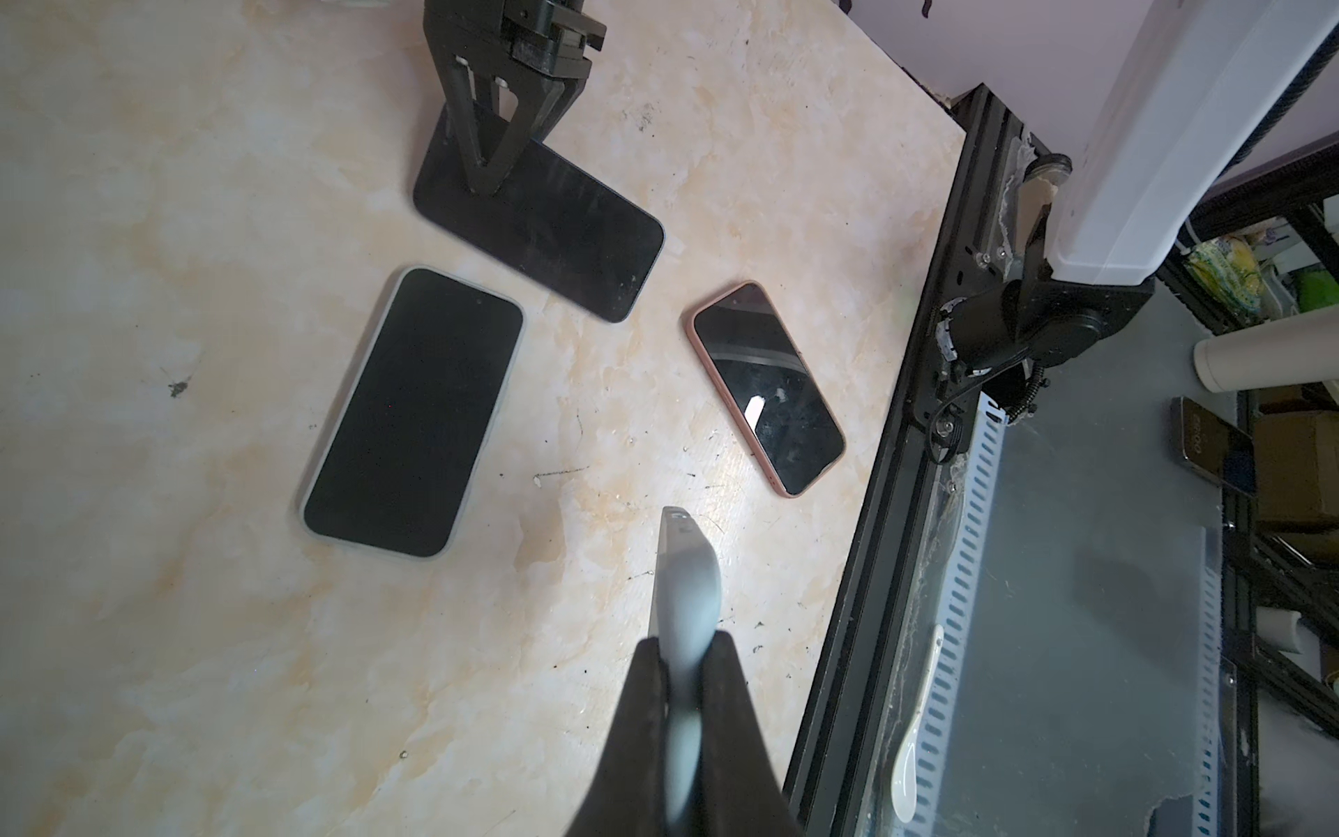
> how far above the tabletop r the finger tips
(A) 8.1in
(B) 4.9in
A
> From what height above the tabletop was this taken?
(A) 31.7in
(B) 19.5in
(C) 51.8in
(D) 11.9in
D
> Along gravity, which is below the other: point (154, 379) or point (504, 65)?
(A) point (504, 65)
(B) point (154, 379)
B
